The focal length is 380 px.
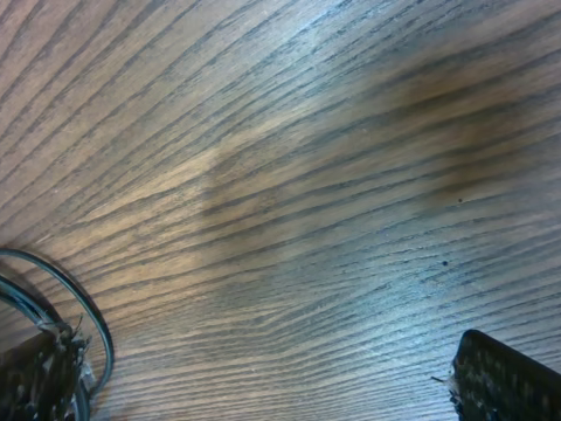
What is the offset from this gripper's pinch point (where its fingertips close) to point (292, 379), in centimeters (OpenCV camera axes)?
(0.7, 4.2, 7.7)

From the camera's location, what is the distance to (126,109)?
0.143 meters

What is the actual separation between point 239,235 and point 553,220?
107 mm

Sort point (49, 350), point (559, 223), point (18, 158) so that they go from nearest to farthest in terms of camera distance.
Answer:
point (49, 350), point (559, 223), point (18, 158)

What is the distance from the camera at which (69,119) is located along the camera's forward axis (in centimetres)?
15.2

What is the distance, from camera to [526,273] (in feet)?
0.414

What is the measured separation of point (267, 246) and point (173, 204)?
42mm

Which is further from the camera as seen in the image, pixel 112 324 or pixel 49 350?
pixel 112 324

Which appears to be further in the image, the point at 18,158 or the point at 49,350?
the point at 18,158

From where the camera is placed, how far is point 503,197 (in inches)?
4.71

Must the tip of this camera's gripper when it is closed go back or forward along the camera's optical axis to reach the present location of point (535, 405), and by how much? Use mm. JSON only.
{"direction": "back", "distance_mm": 27}

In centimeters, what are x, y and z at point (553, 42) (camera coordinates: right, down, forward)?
(7.3, -4.5, 10.2)

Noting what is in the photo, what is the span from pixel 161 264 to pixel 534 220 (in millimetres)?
143

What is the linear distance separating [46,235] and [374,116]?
16.0 cm

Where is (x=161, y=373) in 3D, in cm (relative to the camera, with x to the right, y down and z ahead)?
(-6.2, 8.5, 19.5)

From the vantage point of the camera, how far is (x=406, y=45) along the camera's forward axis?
111 mm

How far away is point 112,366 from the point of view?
204mm

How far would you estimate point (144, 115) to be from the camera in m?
0.142

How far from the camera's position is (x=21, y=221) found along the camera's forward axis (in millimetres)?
181

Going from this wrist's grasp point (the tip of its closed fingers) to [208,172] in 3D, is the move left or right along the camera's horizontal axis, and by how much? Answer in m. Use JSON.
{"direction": "left", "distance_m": 0.025}

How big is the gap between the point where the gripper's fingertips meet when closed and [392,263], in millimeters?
62

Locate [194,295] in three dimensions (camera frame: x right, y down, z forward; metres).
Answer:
(-0.038, 0.038, 0.169)

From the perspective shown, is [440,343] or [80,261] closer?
[440,343]

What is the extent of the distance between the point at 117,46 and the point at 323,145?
0.083 metres

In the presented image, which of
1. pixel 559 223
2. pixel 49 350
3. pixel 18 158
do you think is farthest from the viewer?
pixel 18 158

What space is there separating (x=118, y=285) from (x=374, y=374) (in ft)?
0.403

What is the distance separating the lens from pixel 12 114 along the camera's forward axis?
158 mm
